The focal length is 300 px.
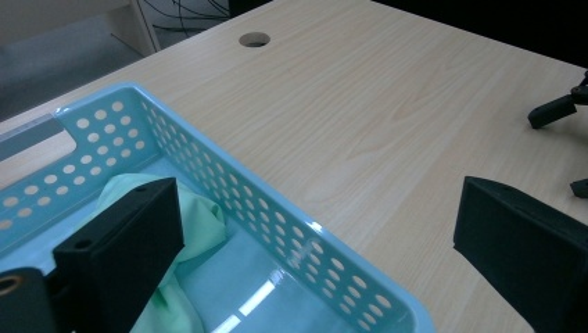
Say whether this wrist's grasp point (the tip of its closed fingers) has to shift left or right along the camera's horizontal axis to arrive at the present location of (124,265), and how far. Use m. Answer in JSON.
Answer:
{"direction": "left", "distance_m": 0.047}

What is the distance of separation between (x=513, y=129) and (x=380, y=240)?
226 millimetres

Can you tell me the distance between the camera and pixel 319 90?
1.277 feet

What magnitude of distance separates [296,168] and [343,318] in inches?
5.70

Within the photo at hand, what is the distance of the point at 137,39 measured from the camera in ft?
5.545

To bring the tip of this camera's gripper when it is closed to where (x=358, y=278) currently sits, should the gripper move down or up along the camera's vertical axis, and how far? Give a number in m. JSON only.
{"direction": "down", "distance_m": 0.053}

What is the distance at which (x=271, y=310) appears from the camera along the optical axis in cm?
21.9

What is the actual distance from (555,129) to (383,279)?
335 mm

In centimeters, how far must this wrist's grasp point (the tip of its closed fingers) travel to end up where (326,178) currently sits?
18.6

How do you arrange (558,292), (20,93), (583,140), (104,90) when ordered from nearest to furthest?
(558,292) → (104,90) → (583,140) → (20,93)

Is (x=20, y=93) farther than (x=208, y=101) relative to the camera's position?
Yes

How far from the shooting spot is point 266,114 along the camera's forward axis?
1.182 feet

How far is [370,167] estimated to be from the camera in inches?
12.09

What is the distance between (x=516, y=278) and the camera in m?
0.071

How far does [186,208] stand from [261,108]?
0.575ft

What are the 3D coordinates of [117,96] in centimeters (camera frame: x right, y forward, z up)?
(-15.2, 25.8, 6.1)

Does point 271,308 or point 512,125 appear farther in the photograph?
point 512,125

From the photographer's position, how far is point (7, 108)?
1.500 meters

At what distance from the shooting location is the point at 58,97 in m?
0.383

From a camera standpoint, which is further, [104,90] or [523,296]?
[104,90]

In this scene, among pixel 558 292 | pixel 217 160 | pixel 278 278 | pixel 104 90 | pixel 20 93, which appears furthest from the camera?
pixel 20 93

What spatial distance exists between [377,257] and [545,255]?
192 millimetres

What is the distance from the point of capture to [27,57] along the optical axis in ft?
5.902

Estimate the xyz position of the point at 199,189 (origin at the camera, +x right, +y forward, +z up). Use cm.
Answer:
(-9.0, 28.5, -2.1)

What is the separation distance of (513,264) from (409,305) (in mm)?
85

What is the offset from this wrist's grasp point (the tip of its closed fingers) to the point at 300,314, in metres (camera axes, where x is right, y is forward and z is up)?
(-0.005, 0.103, -0.099)

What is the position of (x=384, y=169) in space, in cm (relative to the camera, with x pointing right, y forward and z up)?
(9.2, 30.5, -0.3)
